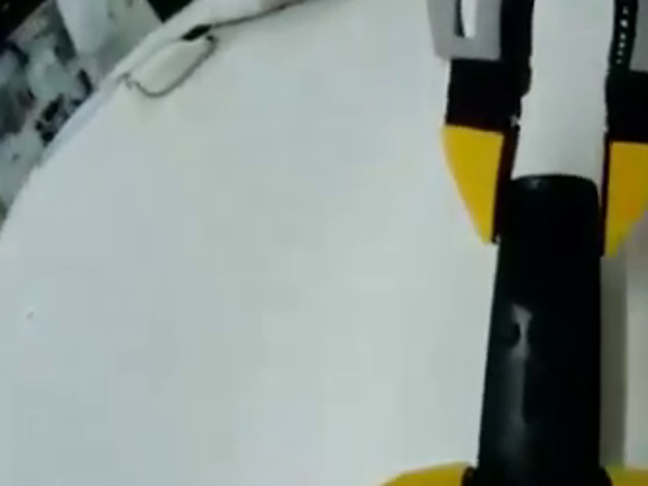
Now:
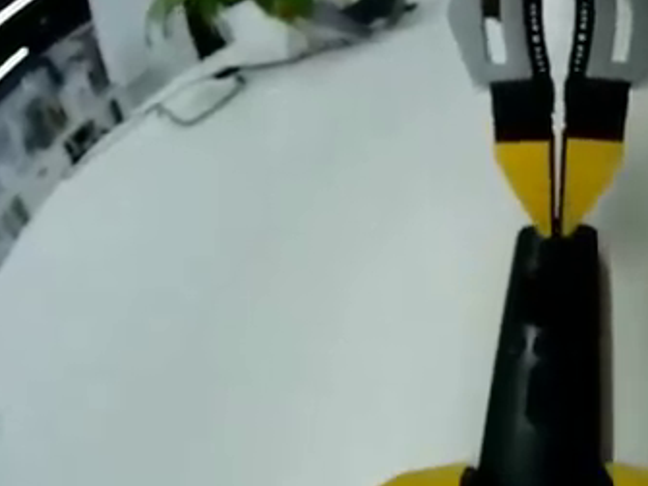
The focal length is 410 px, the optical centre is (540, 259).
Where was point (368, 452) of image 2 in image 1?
[401, 464]
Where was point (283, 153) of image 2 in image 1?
[264, 125]
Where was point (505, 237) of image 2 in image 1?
hidden
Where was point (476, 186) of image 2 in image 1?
hidden
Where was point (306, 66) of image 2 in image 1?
[281, 20]
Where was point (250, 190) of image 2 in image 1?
[233, 171]
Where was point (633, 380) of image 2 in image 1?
out of view
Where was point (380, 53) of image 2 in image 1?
[360, 2]
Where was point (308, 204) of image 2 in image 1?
[299, 186]
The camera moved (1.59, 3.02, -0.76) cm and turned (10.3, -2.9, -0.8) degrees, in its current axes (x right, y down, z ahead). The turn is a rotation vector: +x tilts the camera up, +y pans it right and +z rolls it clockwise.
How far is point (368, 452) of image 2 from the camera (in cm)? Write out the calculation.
Match in image 1: (401, 464)
Lens distortion: too large to triangulate
Depth by eye ≈ 13.3 cm
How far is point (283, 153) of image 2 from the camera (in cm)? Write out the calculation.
Match in image 1: (264, 125)
Lens distortion: too large to triangulate
Depth by eye ≈ 29.0 cm
